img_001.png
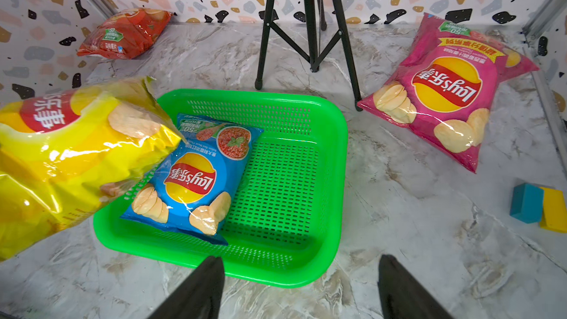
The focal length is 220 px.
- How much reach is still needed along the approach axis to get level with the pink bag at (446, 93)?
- 11.6 inches.
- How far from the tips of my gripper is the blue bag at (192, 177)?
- Approximately 12.2 inches.
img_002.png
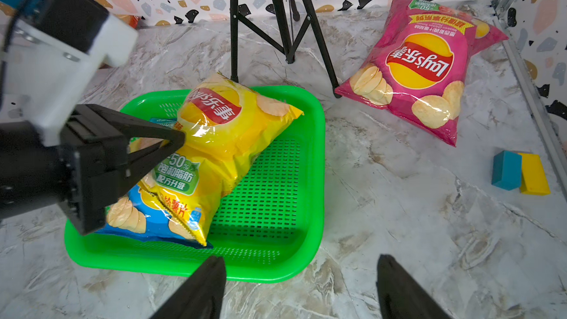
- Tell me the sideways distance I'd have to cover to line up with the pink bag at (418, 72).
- Something like 7.5 inches to the right.
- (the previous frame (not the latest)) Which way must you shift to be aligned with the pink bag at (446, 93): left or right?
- right
